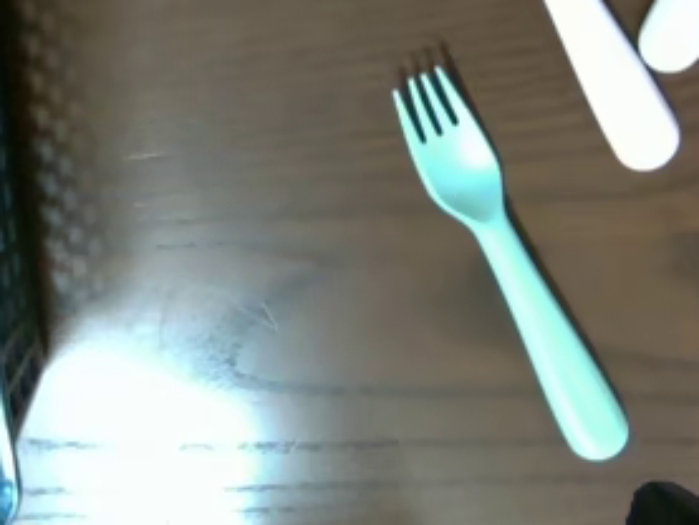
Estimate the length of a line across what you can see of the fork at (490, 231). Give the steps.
Real size ≈ 15.7 cm
Edge pixels: (412, 75), (603, 457)
Apparent size = √((603 − 412)² + (457 − 75)²) = 427 px
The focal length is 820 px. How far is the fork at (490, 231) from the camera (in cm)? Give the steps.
Distance from the camera = focal length × real size / apparent size = 820 × 15.7 / 427 = 30.1 cm
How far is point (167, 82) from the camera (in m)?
0.287
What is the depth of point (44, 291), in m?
0.306
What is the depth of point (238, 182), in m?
0.293
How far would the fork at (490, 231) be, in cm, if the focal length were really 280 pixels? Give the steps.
Distance from the camera = focal length × real size / apparent size = 280 × 15.7 / 427 = 10.3 cm
